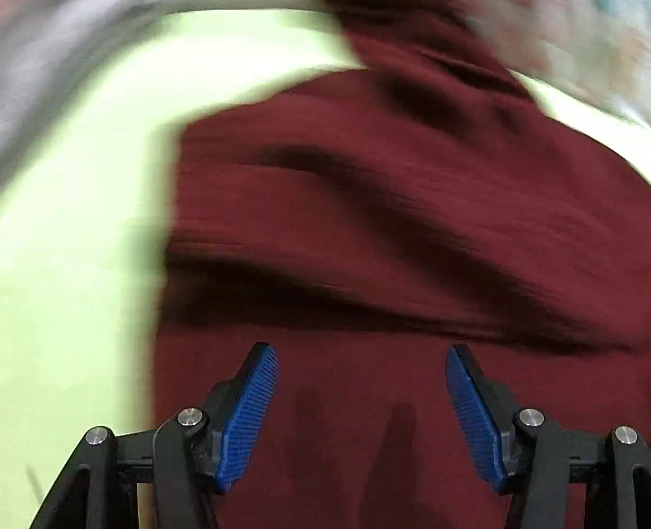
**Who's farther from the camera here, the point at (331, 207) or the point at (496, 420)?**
point at (331, 207)

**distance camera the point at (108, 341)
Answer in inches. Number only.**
5.3

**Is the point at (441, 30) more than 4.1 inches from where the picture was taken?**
Yes

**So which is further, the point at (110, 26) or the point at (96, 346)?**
point at (110, 26)

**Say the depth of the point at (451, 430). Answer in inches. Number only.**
4.8

